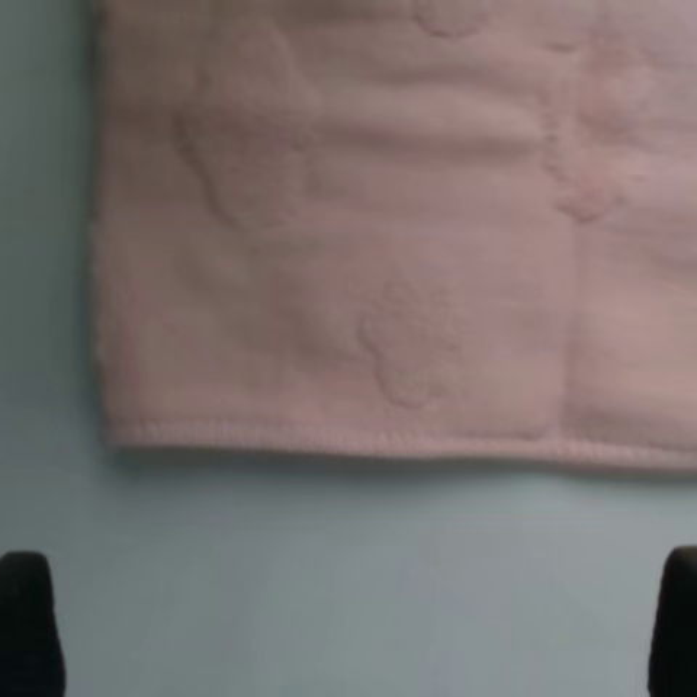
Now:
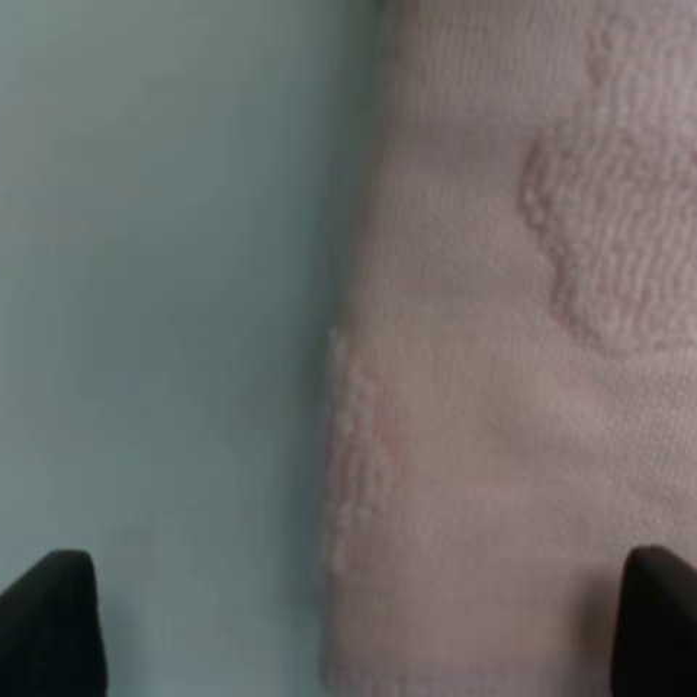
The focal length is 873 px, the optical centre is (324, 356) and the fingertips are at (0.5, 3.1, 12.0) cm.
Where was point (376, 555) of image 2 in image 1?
[121, 345]
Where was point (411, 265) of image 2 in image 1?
[125, 184]
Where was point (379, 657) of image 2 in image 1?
[127, 409]
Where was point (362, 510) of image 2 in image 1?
[111, 320]
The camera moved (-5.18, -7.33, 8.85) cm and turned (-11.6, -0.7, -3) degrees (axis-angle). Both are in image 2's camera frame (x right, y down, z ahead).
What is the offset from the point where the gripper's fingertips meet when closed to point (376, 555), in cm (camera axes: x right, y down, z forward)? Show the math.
Match in image 1: (121, 345)
Lens distortion: small
Without the rotation = (121, 345) rotated by (11.6, 0.7, 3) degrees = (133, 155)
Disparity in y = 155 - 555 = -400 px
Pixels from centre = 155 - 356 = -201 px
Depth = (focal length × move down - pixels from centre × move ahead) / disparity = (873 × (-7.33) - (-201) × 8.85) / (-400) = (-6399.09 - (-1778.85)) / (-400) = -4620.24 / (-400) = 11.6 cm
Right of the camera = (x - centre x) × depth / focal length = (376 - 324) × 11.6 / 873 = 0.7 cm
Down from the camera = (y - centre y) × depth / focal length = (555 - 356) × 11.6 / 873 = 2.6 cm
From the fingertips = (right, down, depth) - fingertips = (0.7, 2.6, 11.6) - (0.5, 3.1, 12.0) = (0.2, -0.5, -0.4) cm
Would closing now pinch that exact spot? yes
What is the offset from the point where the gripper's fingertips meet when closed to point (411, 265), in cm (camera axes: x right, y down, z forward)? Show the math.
Match in image 1: (125, 184)
Lens distortion: small
Without the rotation = (125, 184) rotated by (11.6, 0.7, 3) degrees = (138, -20)
Disparity in y = -20 - 265 = -285 px
Pixels from centre = -20 - 356 = -376 px
Depth = (focal length × move down - pixels from centre × move ahead) / disparity = (873 × (-7.33) - (-376) × 8.85) / (-285) = (-6399.09 - (-3327.6)) / (-285) = -3071.49 / (-285) = 10.8 cm
Right of the camera = (x - centre x) × depth / focal length = (411 - 324) × 10.8 / 873 = 1.1 cm
Down from the camera = (y - centre y) × depth / focal length = (265 - 356) × 10.8 / 873 = -1.1 cm
From the fingertips = (right, down, depth) - fingertips = (1.1, -1.1, 10.8) - (0.5, 3.1, 12.0) = (0.6, -4.2, -1.2) cm
Would closing now pinch that exact spot? no
